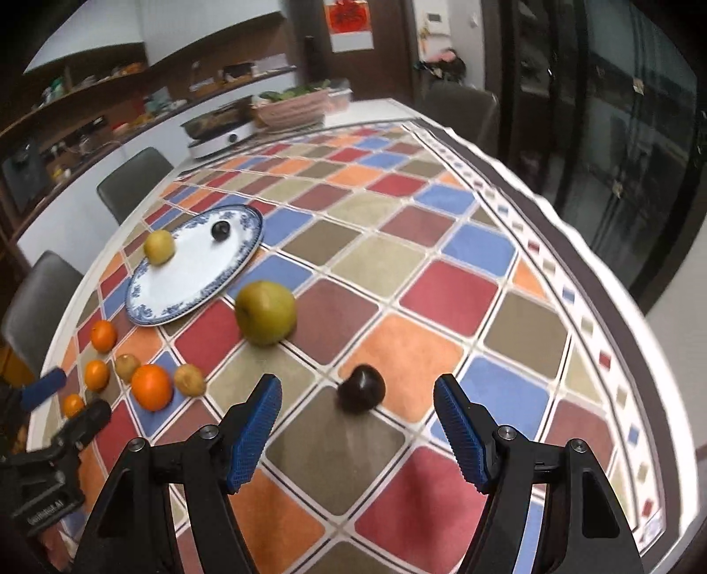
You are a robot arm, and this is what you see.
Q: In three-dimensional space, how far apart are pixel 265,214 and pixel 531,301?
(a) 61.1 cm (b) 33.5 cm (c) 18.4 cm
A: (b) 33.5 cm
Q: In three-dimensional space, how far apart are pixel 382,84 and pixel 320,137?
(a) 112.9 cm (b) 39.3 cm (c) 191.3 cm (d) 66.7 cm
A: (c) 191.3 cm
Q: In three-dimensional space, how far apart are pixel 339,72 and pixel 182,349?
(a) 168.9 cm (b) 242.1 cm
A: (b) 242.1 cm
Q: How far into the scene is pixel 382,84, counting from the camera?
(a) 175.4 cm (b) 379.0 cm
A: (a) 175.4 cm
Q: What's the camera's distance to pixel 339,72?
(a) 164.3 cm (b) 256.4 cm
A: (a) 164.3 cm
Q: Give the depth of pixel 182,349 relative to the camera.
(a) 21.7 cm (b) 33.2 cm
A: (a) 21.7 cm
